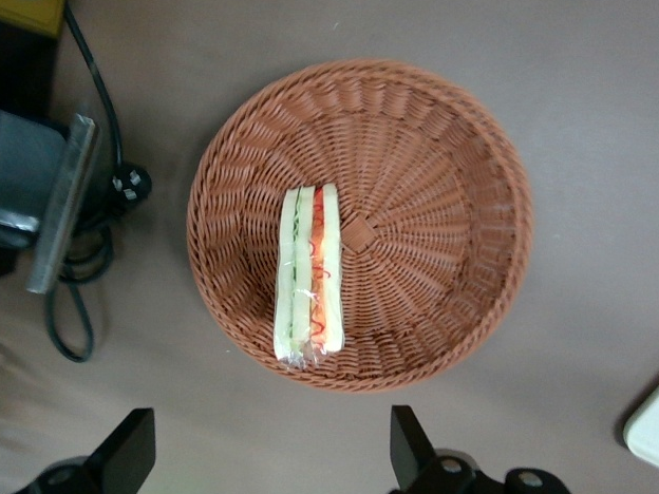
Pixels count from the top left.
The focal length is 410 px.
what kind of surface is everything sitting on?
it's all on a plain, smooth grey surface.
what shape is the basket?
the basket is round.
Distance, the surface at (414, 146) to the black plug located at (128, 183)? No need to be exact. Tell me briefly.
Approximately 26 cm.
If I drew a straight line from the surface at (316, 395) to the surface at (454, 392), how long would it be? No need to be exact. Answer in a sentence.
I'd say 15 cm.
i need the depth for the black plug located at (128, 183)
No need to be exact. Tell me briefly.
Depth: 36 cm.
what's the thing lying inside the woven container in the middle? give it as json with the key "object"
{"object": "wrapped sandwich"}
